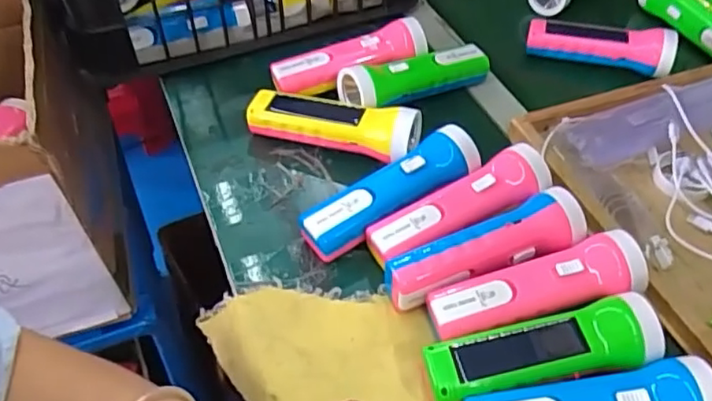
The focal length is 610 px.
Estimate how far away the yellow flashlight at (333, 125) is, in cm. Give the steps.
Edge pixels: (245, 114), (421, 136)
Physical size ≈ 16.7 cm
Size in pixels = sqrt((421 - 245)^2 + (136 - 114)^2) = 177 px
Distance = focal length * physical size / size in pixels = 610 * 16.7 / 177 = 57.6 cm
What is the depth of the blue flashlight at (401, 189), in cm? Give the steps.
Edge pixels: (306, 243), (473, 140)
Physical size ≈ 16.8 cm
Size in pixels = sqrt((473 - 306)^2 + (243 - 140)^2) = 196 px
Distance = focal length * physical size / size in pixels = 610 * 16.8 / 196 = 52.3 cm
